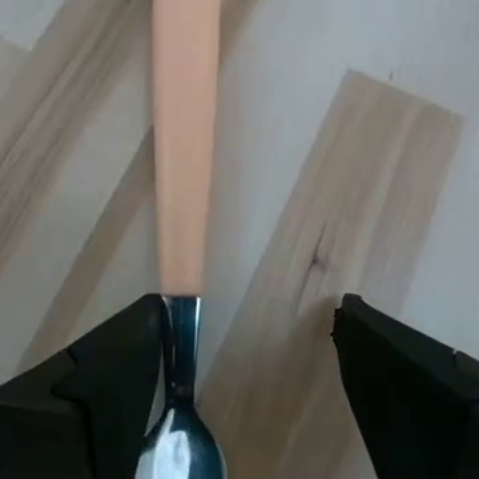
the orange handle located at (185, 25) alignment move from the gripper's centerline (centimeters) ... left 1.6, then up 6.8
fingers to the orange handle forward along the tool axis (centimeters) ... 1.4
